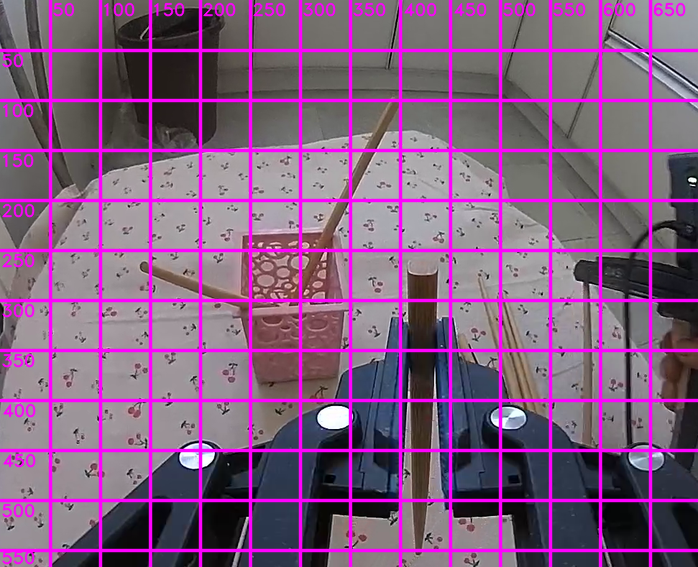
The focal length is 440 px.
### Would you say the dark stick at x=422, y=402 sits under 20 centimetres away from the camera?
Yep.

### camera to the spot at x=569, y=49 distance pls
Looks like 94.3 centimetres.

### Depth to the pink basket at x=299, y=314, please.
28.5 centimetres.

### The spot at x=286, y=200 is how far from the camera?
It's 49.1 centimetres away.

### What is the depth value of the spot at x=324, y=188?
The depth is 51.1 centimetres.

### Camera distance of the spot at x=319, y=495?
I'd say 7.4 centimetres.

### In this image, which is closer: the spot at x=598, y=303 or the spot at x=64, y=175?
The spot at x=598, y=303 is closer to the camera.

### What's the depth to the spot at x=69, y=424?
30.3 centimetres or so.

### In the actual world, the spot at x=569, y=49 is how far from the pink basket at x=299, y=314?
It comes to 109.5 centimetres.

